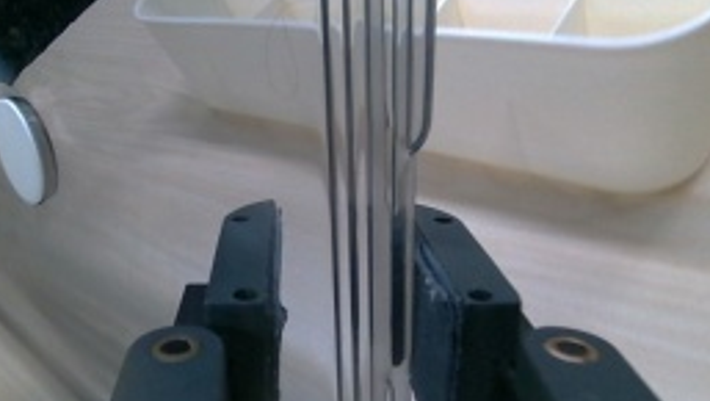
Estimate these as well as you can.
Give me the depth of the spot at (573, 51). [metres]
0.187 m
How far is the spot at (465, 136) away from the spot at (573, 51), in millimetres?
72 mm
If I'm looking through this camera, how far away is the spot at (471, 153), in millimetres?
261 mm
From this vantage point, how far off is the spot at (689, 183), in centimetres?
23.2 cm
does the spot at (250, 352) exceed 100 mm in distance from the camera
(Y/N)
N
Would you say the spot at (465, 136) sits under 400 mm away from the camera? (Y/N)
Y
